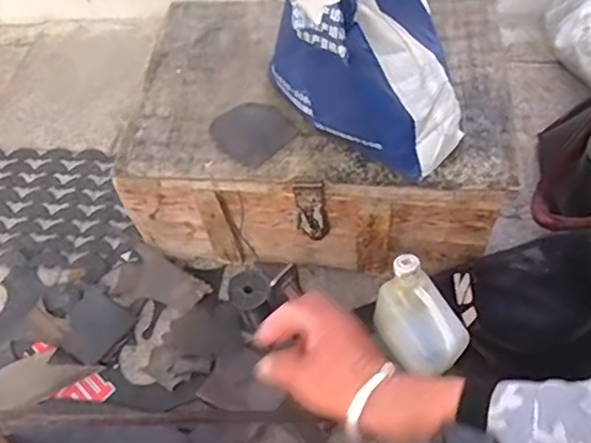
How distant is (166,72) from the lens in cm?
75.5

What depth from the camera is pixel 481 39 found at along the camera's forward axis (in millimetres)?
753

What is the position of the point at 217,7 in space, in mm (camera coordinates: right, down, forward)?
(-116, -318, 832)

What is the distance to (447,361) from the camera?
2.010 feet

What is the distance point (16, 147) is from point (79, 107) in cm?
13.2

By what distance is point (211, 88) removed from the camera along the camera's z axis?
744 millimetres

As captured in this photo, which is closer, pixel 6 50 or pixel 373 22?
pixel 373 22

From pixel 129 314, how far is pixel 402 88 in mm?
495

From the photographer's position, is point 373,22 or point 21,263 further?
point 21,263

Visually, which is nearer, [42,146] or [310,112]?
[310,112]

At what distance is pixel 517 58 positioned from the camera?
99.9 cm

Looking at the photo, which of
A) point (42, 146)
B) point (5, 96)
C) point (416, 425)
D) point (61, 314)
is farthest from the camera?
point (5, 96)

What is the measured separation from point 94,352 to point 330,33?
20.54 inches

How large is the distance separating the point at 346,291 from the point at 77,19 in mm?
823

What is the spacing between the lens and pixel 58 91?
3.554 feet

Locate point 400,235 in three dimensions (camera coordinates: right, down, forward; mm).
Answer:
(137, 18, 727)

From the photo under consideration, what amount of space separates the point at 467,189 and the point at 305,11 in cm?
27.2

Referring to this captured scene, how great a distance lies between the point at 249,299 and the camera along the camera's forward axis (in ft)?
2.379

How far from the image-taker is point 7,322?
814 millimetres

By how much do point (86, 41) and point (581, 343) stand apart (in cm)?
104.2

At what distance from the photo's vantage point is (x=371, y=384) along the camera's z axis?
380mm

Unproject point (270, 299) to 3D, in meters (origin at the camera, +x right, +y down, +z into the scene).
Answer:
(-0.032, 0.101, 0.730)

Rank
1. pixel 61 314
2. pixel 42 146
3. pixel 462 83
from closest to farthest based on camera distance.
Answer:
pixel 462 83
pixel 61 314
pixel 42 146
